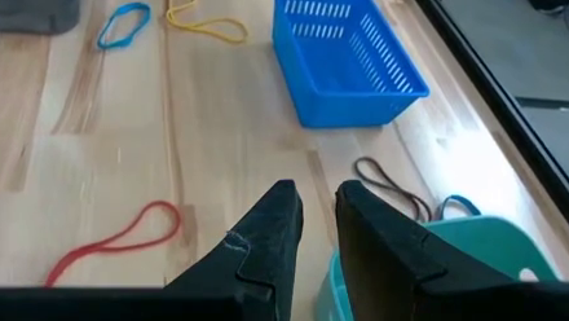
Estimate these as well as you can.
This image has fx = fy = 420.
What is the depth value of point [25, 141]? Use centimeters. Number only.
29.7
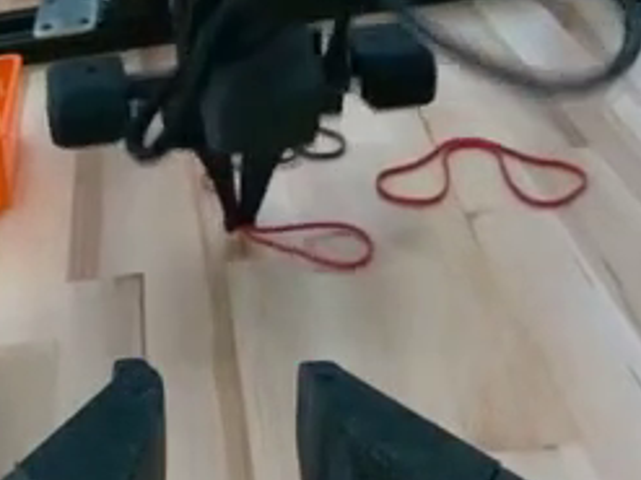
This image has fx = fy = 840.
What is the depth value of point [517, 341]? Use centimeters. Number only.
40.4
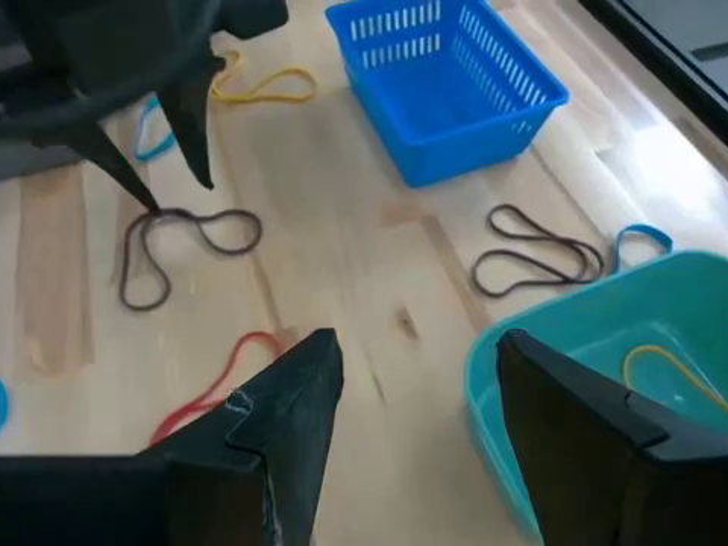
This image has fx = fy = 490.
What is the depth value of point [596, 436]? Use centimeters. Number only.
6.7
